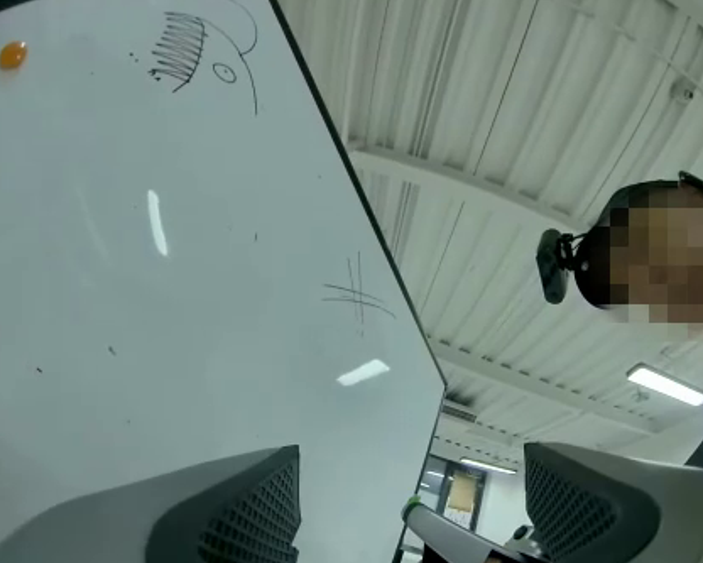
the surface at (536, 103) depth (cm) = 98.6
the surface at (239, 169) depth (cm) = 32.7
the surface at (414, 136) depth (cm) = 142.8
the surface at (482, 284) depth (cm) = 183.9
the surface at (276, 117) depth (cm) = 37.3
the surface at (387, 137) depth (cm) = 151.0
